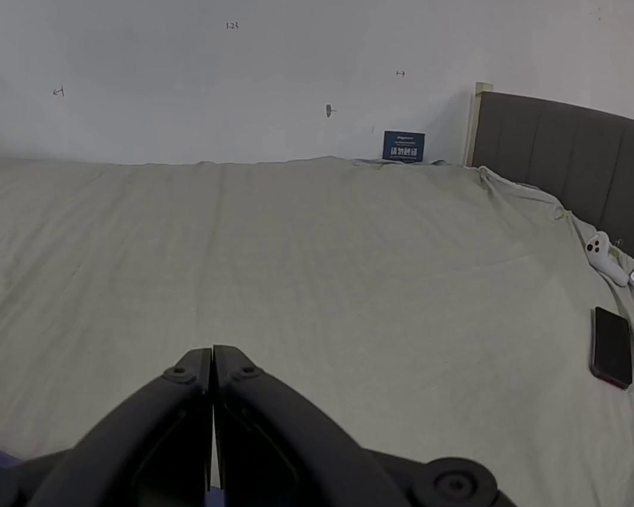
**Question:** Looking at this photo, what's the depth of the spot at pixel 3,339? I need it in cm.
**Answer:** 25.0 centimeters.

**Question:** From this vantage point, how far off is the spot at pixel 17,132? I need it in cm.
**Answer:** 84.0 centimeters.

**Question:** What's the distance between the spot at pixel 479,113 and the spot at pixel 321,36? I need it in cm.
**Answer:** 65.6 centimeters.

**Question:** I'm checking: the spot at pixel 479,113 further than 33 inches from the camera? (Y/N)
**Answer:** Y.

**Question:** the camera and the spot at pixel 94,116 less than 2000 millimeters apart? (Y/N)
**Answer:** Y.

